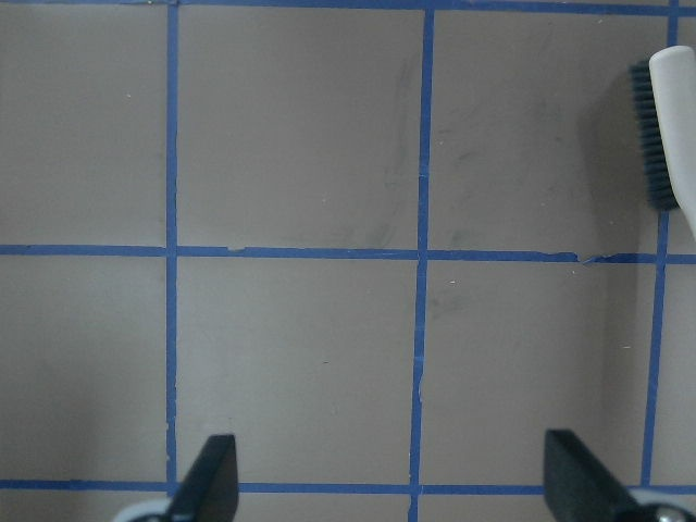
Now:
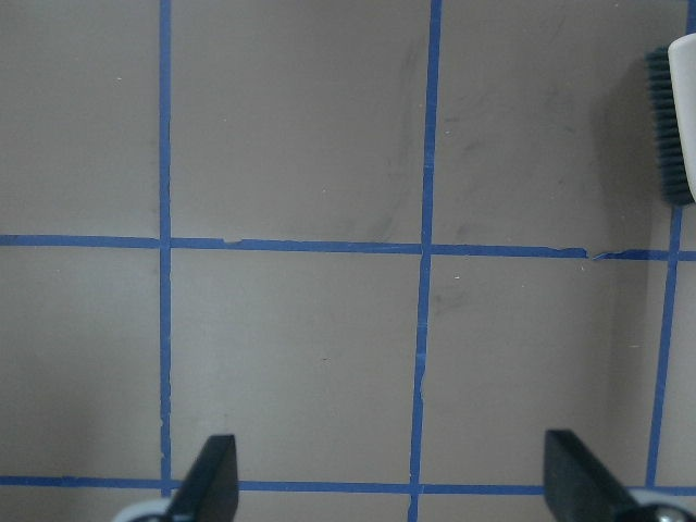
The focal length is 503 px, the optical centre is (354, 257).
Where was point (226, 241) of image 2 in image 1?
[230, 249]
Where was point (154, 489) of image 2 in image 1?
[161, 492]
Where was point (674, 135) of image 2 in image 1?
[658, 143]
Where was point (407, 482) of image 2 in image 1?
[407, 483]
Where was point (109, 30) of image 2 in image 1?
[119, 50]
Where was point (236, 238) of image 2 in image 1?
[240, 246]
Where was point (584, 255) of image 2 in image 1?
[575, 259]
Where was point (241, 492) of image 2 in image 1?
[243, 493]
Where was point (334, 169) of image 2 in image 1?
[333, 178]
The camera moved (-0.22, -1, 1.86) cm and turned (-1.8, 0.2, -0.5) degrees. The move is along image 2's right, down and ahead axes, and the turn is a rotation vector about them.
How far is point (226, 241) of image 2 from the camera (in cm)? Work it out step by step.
In image 1: (230, 249)
Lens distortion: small
Corrected for the turn = (230, 249) rotated by (1.8, -0.2, 0.5) degrees = (228, 232)
Shift in y = 232 − 241 = -9 px, too small to triangulate
Depth by eye ≈ 47.3 cm
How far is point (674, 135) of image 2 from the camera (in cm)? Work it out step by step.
In image 1: (658, 143)
Lens distortion: small
Corrected for the turn = (658, 143) rotated by (1.8, -0.2, 0.5) degrees = (659, 129)
Shift in x = 659 − 674 = -15 px
Pixels from centre = 659 − 354 = 305 px
Depth = (focal length × move right − pixels from centre × move ahead) ÷ shift = (503 × (-0.22) − 305 × 1.86) ÷ (-15) = (-110.66 − 567.3) ÷ (-15) = -677.96 ÷ (-15) = 45.2 cm
